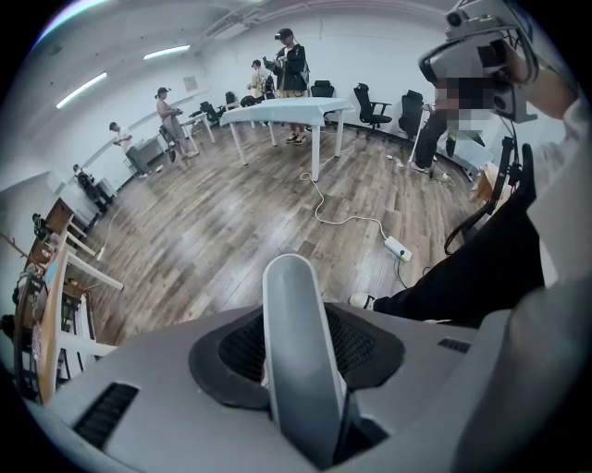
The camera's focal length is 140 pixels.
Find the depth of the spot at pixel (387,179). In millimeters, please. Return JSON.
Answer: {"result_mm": 1462}
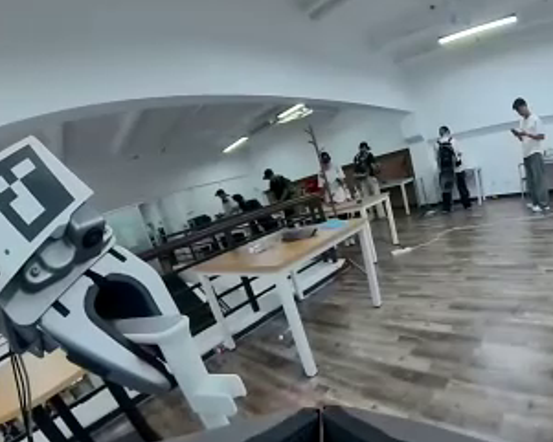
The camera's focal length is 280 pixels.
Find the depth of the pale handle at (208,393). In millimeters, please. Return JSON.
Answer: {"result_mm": 173}
